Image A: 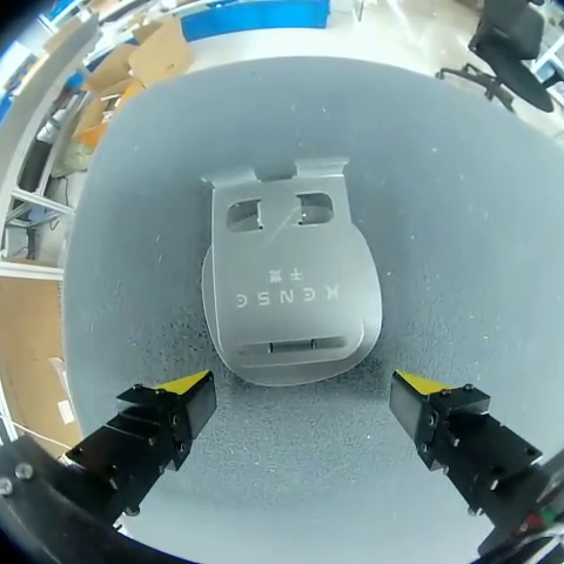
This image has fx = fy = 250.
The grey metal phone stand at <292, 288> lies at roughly 9.7 cm from the camera.
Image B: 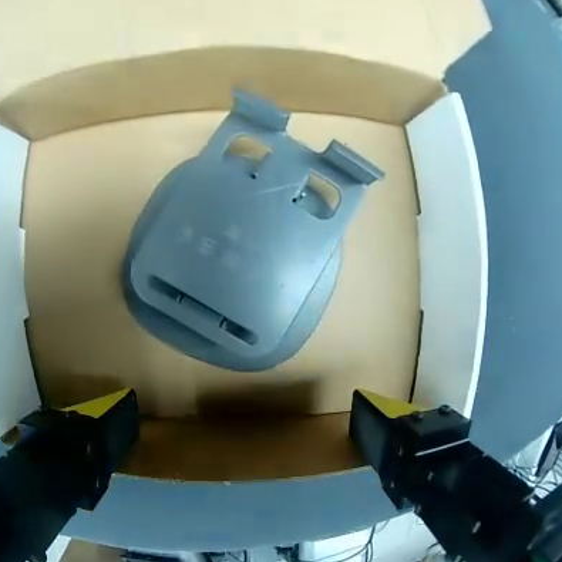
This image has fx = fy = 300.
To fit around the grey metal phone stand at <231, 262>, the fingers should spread 8.4 cm.
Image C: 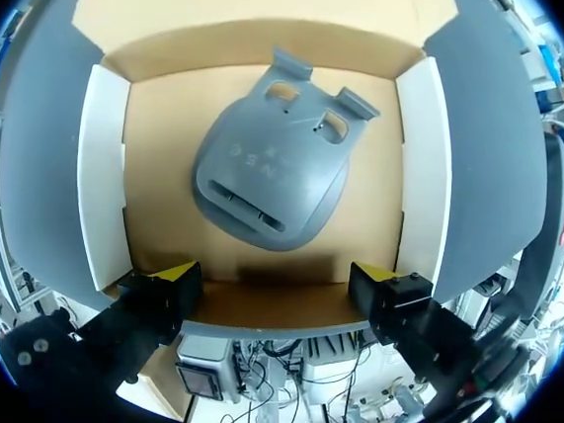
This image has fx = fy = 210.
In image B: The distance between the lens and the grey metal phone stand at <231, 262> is 10.3 cm.
